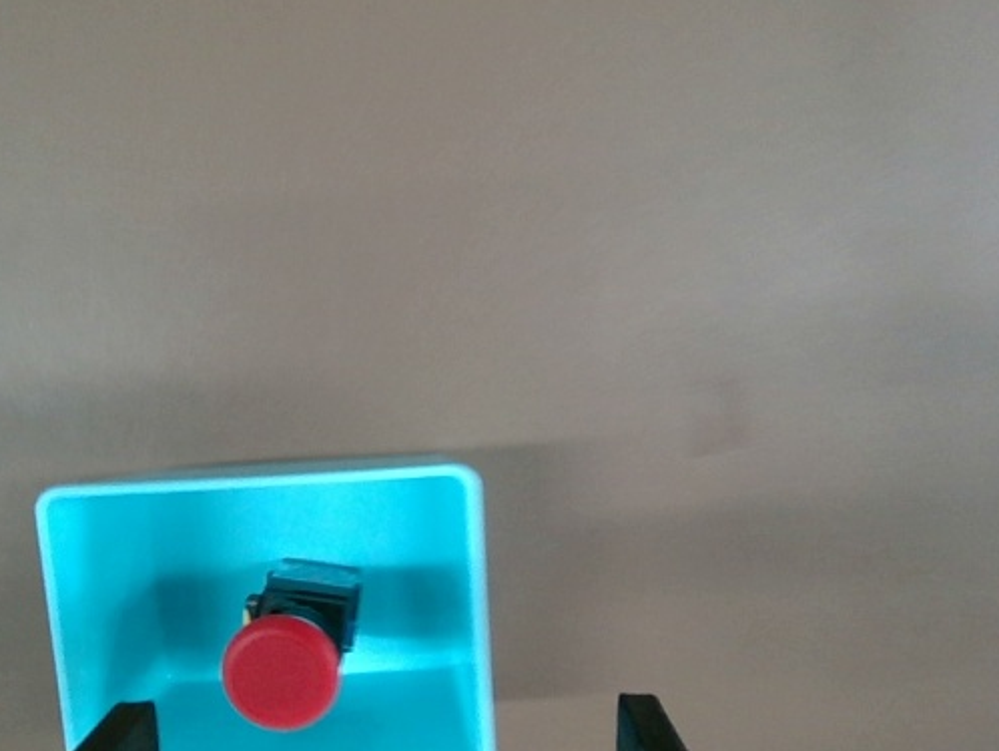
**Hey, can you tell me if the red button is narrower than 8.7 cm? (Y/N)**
Y.

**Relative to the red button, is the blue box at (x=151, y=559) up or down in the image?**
Up.

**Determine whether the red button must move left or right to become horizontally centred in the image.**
Right.

